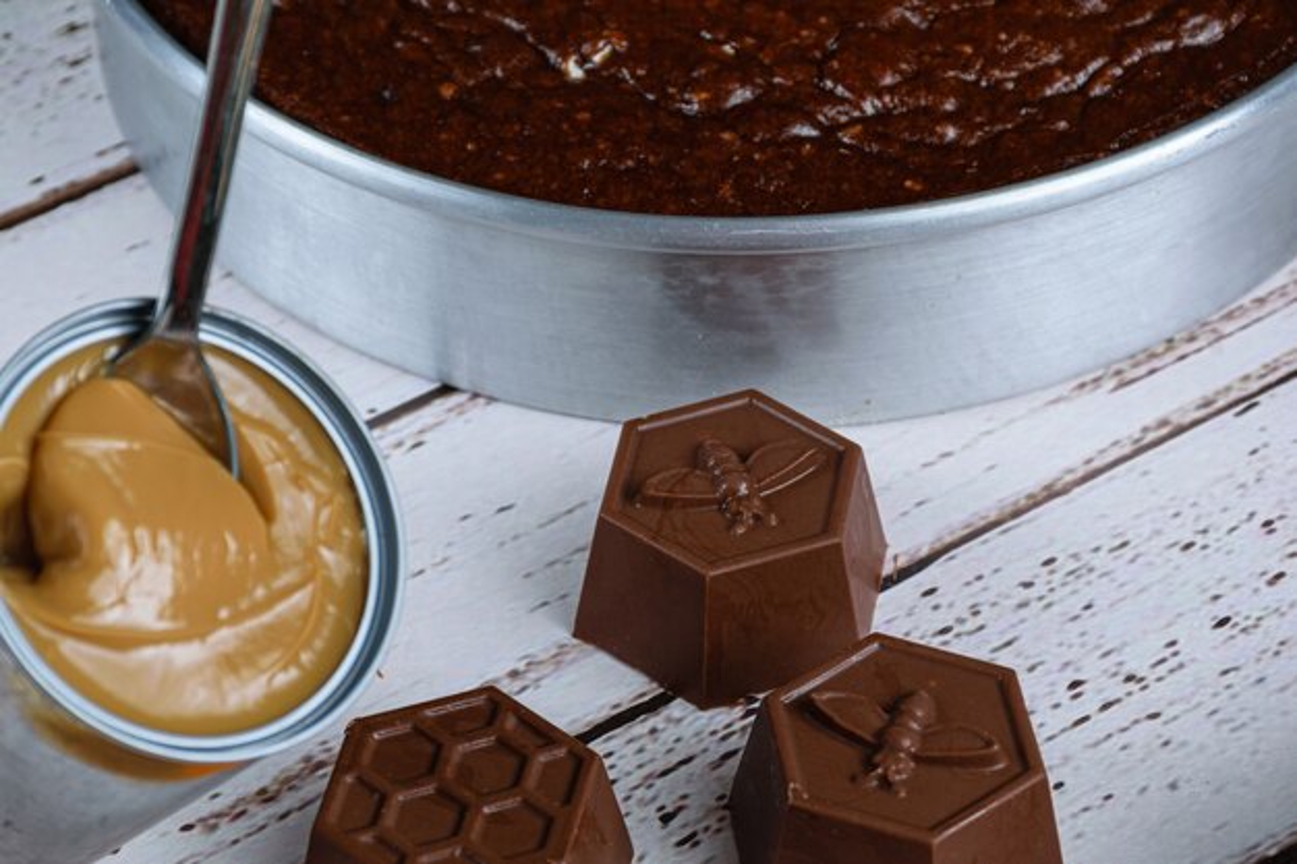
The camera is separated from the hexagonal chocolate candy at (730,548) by 553 mm.
